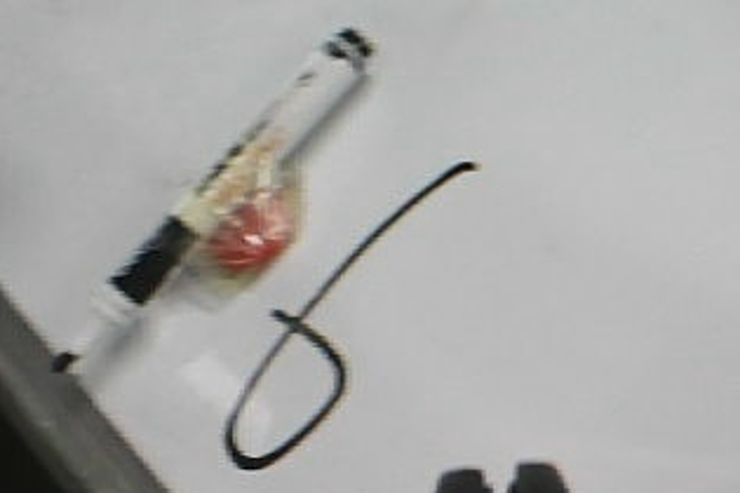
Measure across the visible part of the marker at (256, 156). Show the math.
Real size ≈ 14.4 cm
Edge pixels: (59, 370), (365, 39)
Size in pixels = √((365 - 59)² + (370 - 39)²) = 451 px
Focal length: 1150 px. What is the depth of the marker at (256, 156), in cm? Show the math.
Distance from the camera = focal length · real size / size in pixels = 1150 · 14.4 / 451 = 36.7 cm
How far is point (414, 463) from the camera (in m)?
0.346
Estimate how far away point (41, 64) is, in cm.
43.8
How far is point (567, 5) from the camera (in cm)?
38.3
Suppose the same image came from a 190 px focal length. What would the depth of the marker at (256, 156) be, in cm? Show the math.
Distance from the camera = focal length · real size / size in pixels = 190 · 14.4 / 451 = 6.1 cm
